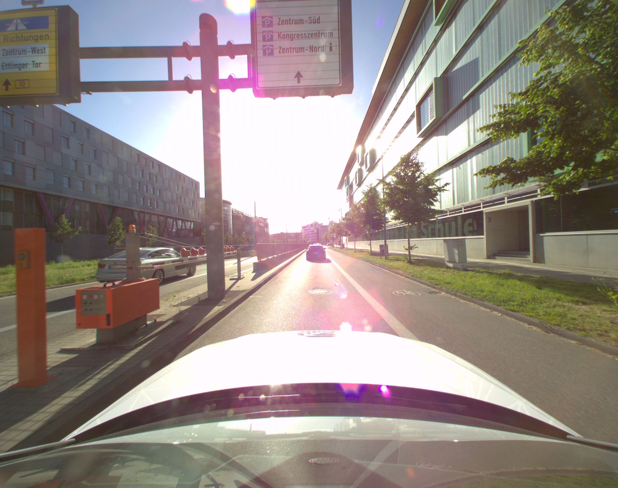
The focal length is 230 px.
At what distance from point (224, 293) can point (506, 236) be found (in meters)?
16.6

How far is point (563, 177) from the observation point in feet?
16.2

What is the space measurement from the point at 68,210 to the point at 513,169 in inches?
2540

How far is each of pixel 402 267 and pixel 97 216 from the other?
215ft

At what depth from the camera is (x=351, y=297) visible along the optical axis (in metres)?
6.48

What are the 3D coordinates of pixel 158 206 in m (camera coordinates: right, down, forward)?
(-46.47, -10.53, 69.21)

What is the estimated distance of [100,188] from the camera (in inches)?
1988

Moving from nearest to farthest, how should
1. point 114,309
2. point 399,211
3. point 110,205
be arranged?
point 114,309 < point 399,211 < point 110,205

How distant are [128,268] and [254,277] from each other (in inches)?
238

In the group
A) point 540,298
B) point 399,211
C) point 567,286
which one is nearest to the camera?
point 540,298

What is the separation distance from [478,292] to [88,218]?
221 feet

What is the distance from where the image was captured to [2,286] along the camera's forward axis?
28.4 ft

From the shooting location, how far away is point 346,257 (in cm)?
2368

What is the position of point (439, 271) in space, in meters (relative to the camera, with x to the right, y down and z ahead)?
(5.40, 1.23, 9.90)

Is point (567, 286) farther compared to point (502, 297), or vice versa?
point (567, 286)

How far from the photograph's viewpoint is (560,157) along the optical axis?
4.77 m

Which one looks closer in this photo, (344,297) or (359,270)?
(344,297)

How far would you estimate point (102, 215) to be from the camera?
2018 inches

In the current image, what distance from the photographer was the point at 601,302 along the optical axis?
4728 millimetres

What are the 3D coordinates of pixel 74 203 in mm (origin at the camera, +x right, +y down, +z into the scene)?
(-47625, -7650, 46173)

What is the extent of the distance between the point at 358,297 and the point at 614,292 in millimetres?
4941

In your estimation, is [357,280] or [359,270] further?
[359,270]

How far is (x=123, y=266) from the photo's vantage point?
12.6 feet
